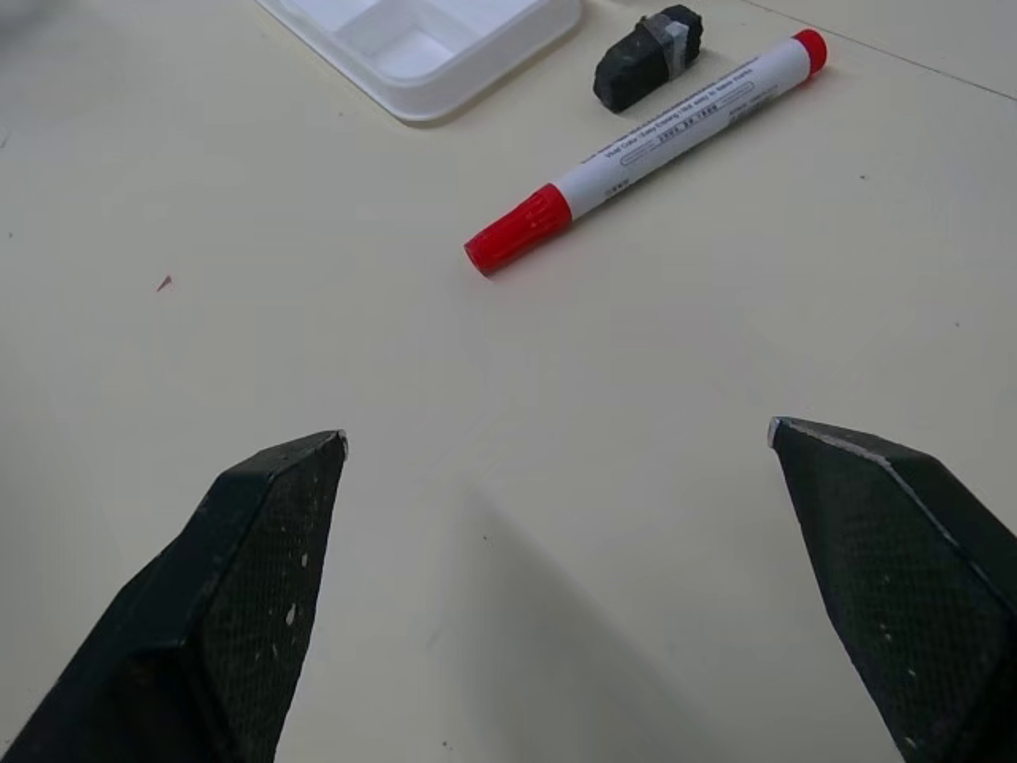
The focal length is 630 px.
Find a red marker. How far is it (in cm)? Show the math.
Pixel: (650, 151)
Opposite edges: (469, 258), (824, 41)
Size in the image = sqrt((824 - 469)^2 + (258 - 41)^2) = 416 px
Real size ≈ 13.8 cm
Depth = focal length * real size / size in the image = 630 * 13.8 / 416 = 20.9 cm
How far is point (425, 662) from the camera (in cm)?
14.5
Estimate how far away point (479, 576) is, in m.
0.154
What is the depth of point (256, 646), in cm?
6.6
